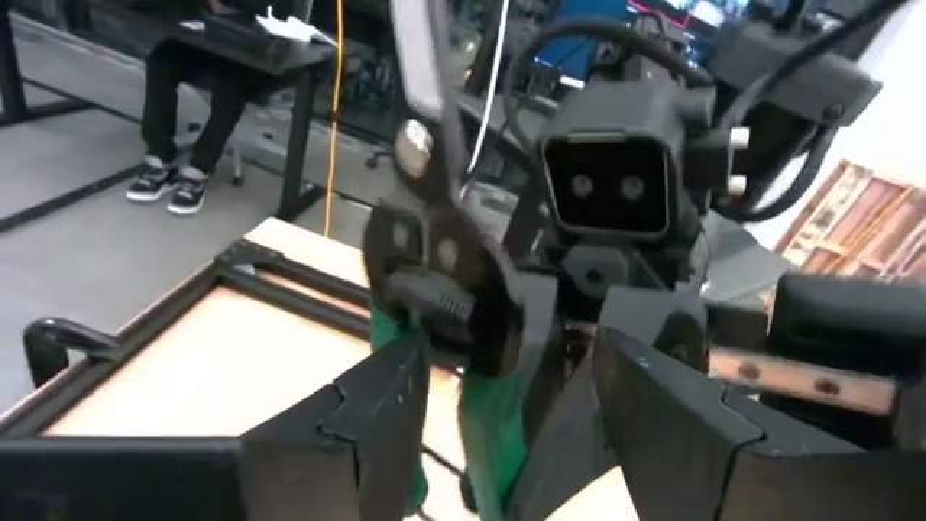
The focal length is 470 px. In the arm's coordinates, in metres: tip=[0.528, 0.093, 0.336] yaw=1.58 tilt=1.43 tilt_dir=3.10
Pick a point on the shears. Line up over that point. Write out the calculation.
Shears: at (440, 275)
Going straight down, the gripper lands at: (495, 377)
Error right in the picture ≈ -0.021 m
Error up in the picture ≈ 0.001 m
Picture right, in the arm's axes = (cos(yaw), sin(yaw)) = (cos(1.58), sin(1.58)) = (-0.009, 1.000)
Picture up, in the arm's axes = (-sin(yaw), cos(yaw)) = (-1.000, -0.009)
Move = error right × picture right + error up × picture up = -0.021 × (-0.009, 1.000) + 0.001 × (-1.000, -0.009) = (-0.001, -0.021) m
Target = tip + move = (0.528, 0.093) + (-0.001, -0.021) = (0.527, 0.072) m
Length of the move = √((-0.001)² + (-0.021)²) = 0.021 m
Already lined up (within 0.02 m)? 0.021 ≥ 0.02, so no
